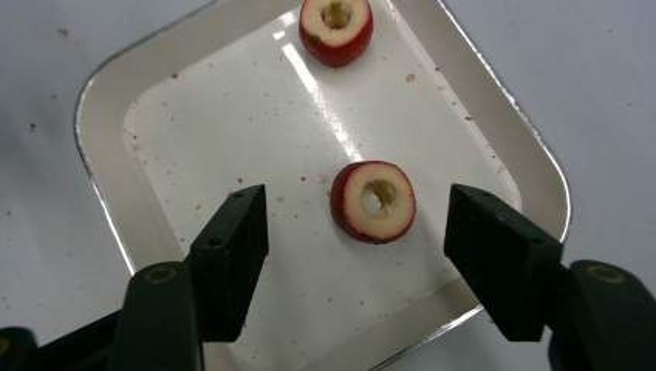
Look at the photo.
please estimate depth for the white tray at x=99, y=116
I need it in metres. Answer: About 0.138 m from the camera.
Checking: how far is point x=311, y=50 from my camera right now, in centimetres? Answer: Close to 13.6 cm.
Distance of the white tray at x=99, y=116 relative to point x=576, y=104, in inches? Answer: Roughly 7.8 in.
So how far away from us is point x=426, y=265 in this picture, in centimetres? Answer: I'd estimate 12.9 cm.
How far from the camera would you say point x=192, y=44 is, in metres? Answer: About 0.143 m from the camera.
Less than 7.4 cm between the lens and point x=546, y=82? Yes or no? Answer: No
